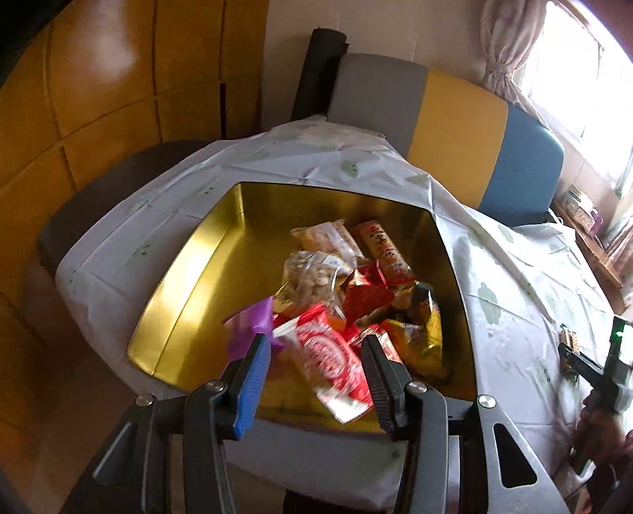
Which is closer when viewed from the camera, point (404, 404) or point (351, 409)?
point (404, 404)

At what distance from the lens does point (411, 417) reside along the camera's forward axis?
0.064 metres

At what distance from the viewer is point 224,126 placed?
3.223ft

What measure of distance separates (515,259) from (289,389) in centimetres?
47.0

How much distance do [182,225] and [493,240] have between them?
53.1 centimetres

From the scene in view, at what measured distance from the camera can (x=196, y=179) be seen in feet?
1.358

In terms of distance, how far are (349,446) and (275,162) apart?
0.497 meters

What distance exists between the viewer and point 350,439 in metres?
0.163

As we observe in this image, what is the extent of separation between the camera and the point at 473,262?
0.327 meters

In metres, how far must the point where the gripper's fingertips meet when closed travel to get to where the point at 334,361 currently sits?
0.049

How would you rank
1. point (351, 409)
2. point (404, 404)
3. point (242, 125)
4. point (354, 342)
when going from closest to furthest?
1. point (404, 404)
2. point (351, 409)
3. point (354, 342)
4. point (242, 125)

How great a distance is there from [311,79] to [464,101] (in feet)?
2.243

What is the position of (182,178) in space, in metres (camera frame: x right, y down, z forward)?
(-0.269, -0.202, 0.418)

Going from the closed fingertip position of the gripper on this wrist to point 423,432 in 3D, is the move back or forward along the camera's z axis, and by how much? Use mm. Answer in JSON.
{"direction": "back", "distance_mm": 78}

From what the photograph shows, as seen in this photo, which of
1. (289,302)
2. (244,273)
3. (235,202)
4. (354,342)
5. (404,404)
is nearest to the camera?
(404,404)

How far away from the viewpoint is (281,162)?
46.6cm

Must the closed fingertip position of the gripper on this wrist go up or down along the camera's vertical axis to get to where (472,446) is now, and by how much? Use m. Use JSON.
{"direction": "down", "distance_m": 0.018}

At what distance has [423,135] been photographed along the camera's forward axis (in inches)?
31.21

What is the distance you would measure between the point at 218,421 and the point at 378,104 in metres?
1.088

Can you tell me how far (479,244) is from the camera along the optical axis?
36.1 centimetres

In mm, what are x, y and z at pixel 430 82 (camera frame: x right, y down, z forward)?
(469, -784, 659)

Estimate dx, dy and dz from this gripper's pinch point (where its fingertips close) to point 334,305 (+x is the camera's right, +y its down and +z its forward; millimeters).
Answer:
(18, -10, 76)

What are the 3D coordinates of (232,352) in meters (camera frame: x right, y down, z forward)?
(-0.065, 0.060, 0.179)

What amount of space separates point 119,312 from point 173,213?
0.621ft

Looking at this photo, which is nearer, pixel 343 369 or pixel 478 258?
pixel 343 369

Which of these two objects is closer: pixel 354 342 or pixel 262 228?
pixel 354 342

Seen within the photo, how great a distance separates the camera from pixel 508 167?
703 millimetres
